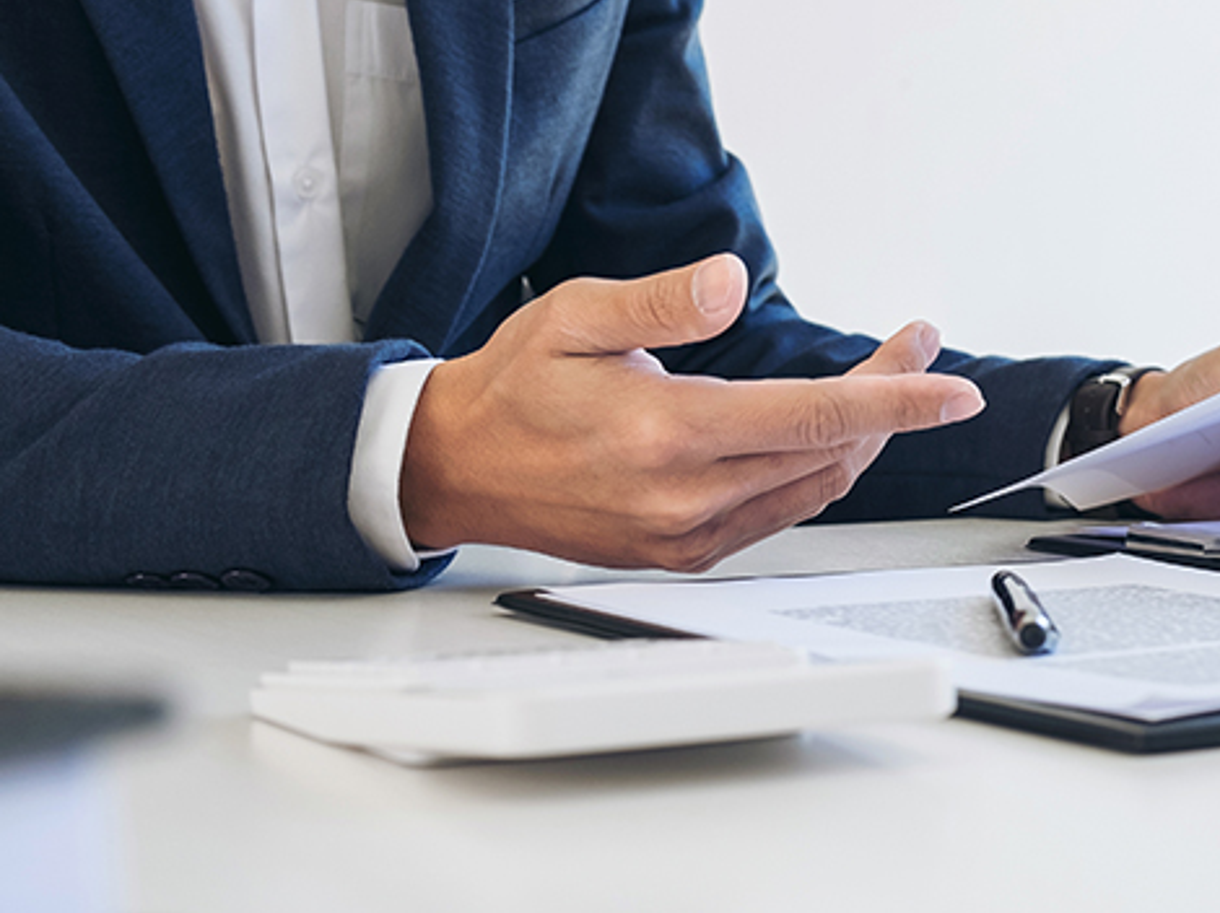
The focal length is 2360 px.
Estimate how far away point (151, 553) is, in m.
0.806
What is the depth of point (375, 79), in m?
1.190
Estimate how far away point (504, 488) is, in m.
0.808
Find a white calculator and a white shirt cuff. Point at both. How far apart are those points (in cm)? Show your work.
White calculator: pixel (593, 701), depth ≈ 52.7 cm
White shirt cuff: pixel (385, 462), depth ≈ 80.2 cm
Offset in the image plane ≈ 10.4 cm
Depth offset = 80.2 - 52.7 = 27.5 cm
Distance = √(offset in the image plane² + depth offset²) = √(10.4² + 27.5²) = 29.4 cm
